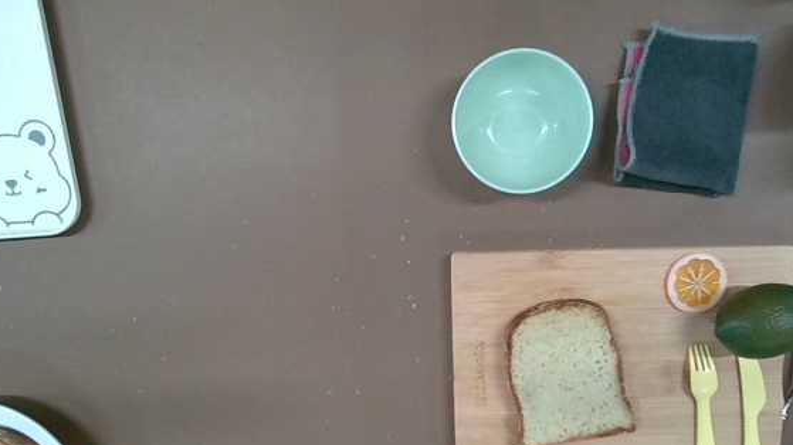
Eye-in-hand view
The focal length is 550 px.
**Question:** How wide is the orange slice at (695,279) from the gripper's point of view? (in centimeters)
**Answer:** The orange slice at (695,279): about 5.7 cm.

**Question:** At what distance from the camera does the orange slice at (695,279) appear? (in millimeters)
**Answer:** Somewhere near 518 mm.

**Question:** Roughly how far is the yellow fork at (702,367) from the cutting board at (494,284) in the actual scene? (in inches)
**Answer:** Straight line: 8.6 in.

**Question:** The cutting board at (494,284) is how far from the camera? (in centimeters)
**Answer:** Roughly 53.0 cm.

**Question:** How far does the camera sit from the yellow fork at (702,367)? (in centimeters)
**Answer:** Estimated at 52.8 cm.

